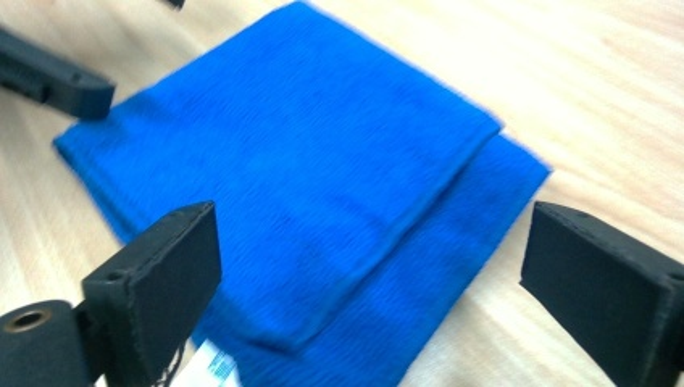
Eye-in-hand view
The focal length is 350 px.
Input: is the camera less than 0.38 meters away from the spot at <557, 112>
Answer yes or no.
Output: yes
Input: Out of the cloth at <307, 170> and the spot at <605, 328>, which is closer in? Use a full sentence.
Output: Weighing the cloth at <307, 170> against the spot at <605, 328> for camera distance, the nearer is the spot at <605, 328>.
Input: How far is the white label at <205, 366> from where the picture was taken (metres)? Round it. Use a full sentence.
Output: From where the picture was taken, the white label at <205, 366> is about 0.12 meters away.
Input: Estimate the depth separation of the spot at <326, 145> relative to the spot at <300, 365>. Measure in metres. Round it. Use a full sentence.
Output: Relative to the camera, the spot at <326, 145> is deeper than the spot at <300, 365> by 0.04 meters.
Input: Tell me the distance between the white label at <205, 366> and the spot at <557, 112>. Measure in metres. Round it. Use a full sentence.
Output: Measured point to point, the white label at <205, 366> and the spot at <557, 112> are 0.20 meters apart.
